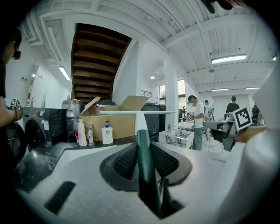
(1) The point at x=104, y=105 closer than 3 meters to the lens? (Y/N)
Solution: Y.
(2) If I'm looking through this camera, how far away is the point at x=172, y=130 in meters? Round it.
Solution: From the lens, the point at x=172, y=130 is about 1.2 meters away.
(3) What's the range from the camera to the point at x=180, y=89 in meters? Round it.
Solution: From the viewpoint of this photo, the point at x=180, y=89 is 5.0 meters away.
(4) How far do you reckon the point at x=104, y=105 is from the green handle near x=143, y=161 in meters? Round it.
Solution: The actual distance between the point at x=104, y=105 and the green handle near x=143, y=161 is close to 1.5 meters.
(5) Pick the farther one: the green handle near x=143, y=161 or the point at x=144, y=87.
Solution: Checking the green handle near x=143, y=161 against the point at x=144, y=87, the farther from the camera turns out to be the point at x=144, y=87.
